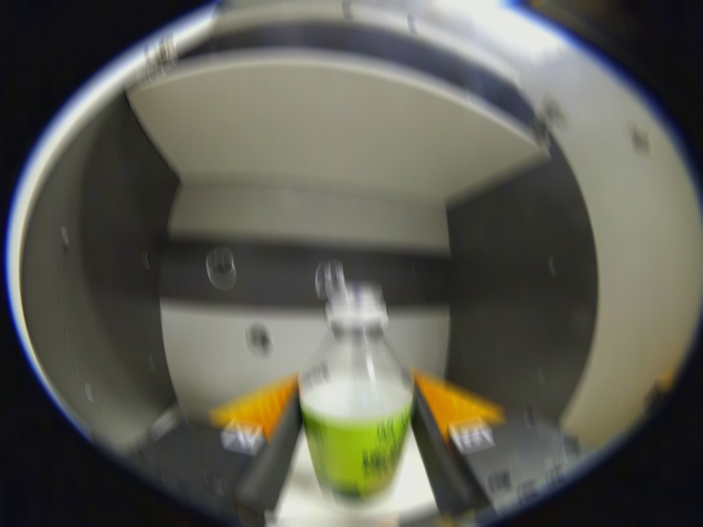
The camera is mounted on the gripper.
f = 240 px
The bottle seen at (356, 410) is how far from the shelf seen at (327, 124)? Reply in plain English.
Taking depth into account, the shelf seen at (327, 124) and the bottle seen at (356, 410) are 28.4 centimeters apart.
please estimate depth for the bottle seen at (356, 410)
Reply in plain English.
From the viewpoint of this photo, the bottle seen at (356, 410) is 8.9 centimeters away.
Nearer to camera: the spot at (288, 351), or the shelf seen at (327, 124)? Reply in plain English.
Depth-wise, of the spot at (288, 351) and the shelf seen at (327, 124), the nearer is the shelf seen at (327, 124).
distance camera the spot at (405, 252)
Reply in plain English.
The spot at (405, 252) has a depth from the camera of 38.7 centimeters.
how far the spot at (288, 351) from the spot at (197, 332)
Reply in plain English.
The 3D distance between the spot at (288, 351) and the spot at (197, 332) comes to 14.4 centimeters.
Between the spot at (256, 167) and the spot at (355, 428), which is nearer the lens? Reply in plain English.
Of the two, the spot at (355, 428) and the spot at (256, 167), the one nearest the camera is the spot at (355, 428).
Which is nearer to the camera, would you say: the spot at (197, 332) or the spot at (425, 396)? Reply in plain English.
In the depth comparison of the spot at (197, 332) and the spot at (425, 396), the closer one is the spot at (425, 396).
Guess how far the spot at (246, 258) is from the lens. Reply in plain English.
In this image, the depth of the spot at (246, 258) is roughly 31.6 centimeters.
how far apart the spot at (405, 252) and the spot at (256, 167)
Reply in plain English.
The Euclidean distance from the spot at (405, 252) to the spot at (256, 167) measures 28.5 centimeters.
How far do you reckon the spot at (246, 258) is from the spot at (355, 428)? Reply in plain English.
distance from the spot at (246, 258) to the spot at (355, 428) is roughly 29.6 centimeters
